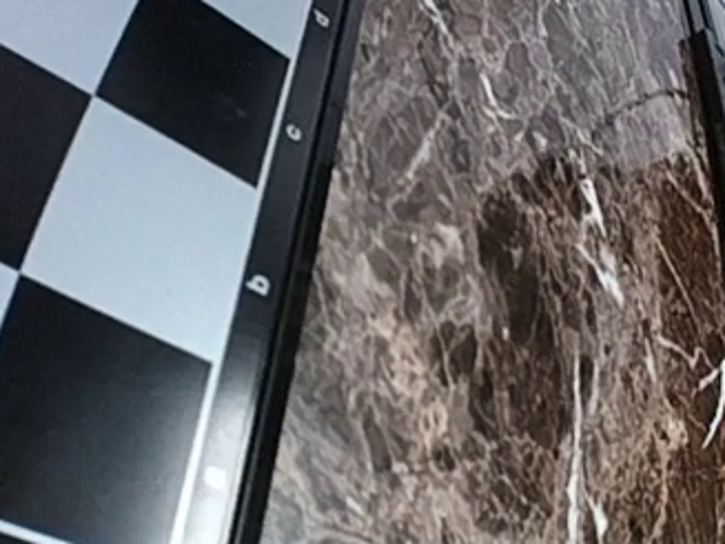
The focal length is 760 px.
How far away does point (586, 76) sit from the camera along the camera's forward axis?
27.8 centimetres

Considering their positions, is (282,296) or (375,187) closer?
(282,296)

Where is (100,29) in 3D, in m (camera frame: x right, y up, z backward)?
(-0.042, 0.039, -0.114)

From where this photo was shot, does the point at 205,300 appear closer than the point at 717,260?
Yes

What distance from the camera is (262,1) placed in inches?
5.59

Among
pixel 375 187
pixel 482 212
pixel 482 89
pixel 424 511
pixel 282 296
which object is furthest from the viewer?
pixel 482 89

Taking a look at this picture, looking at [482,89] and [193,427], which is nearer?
[193,427]

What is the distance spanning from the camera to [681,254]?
290 mm

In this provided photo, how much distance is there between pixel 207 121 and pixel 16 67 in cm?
3.4

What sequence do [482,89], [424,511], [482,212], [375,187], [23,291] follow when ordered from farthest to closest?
1. [482,89]
2. [482,212]
3. [375,187]
4. [424,511]
5. [23,291]

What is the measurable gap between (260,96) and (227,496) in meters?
0.070

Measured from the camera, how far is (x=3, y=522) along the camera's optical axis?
8.3 cm

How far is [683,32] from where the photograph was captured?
1.340 feet

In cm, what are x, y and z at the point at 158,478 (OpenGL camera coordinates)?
(-2.8, -2.8, -9.9)

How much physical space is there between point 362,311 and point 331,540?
4.8 cm

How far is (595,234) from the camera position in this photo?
0.241 metres

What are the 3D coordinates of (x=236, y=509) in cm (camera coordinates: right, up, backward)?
(-1.8, -3.5, -10.7)

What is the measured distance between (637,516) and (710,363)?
0.315ft

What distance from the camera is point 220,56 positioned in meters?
0.130

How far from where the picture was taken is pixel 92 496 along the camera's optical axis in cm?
9.2

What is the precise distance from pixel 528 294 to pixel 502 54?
0.272ft

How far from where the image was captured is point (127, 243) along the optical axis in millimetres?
107
